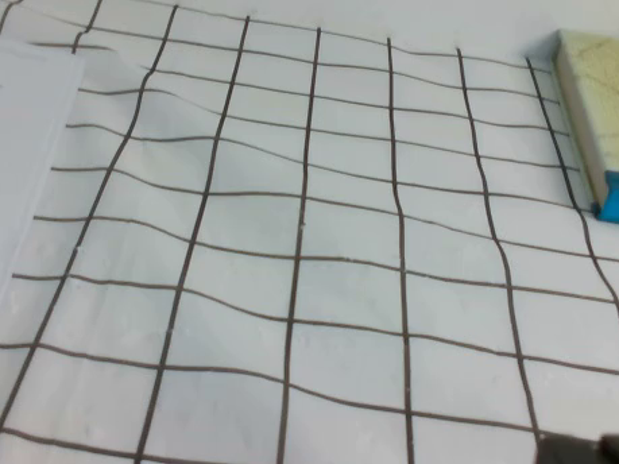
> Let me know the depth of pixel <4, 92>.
~16.6 in.
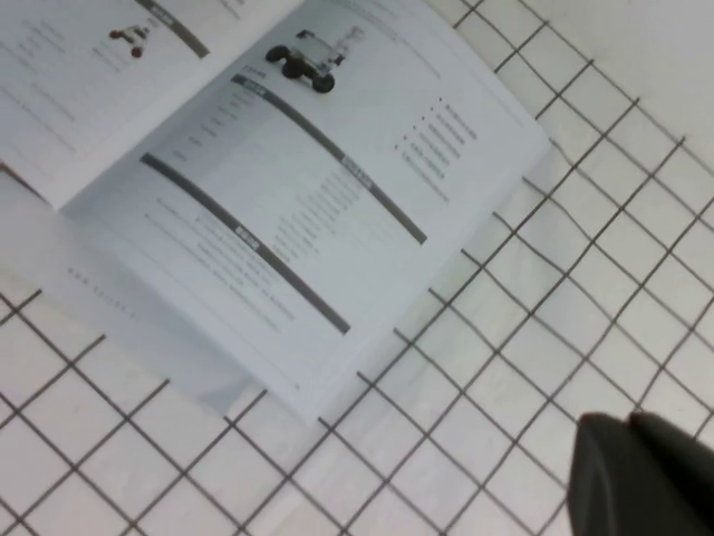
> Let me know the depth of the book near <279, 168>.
~17.5 in.
